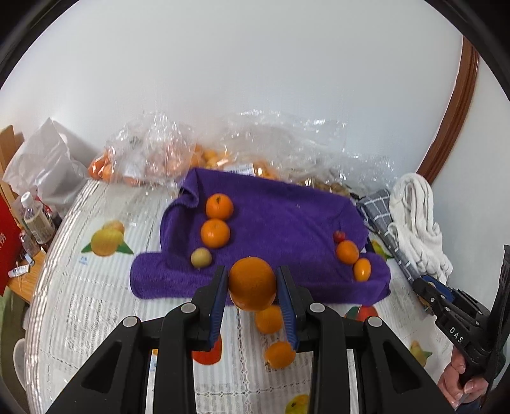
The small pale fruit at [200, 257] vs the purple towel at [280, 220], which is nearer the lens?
The small pale fruit

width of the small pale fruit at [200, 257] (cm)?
2.7 cm

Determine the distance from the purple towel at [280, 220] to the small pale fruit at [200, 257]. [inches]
6.2 in

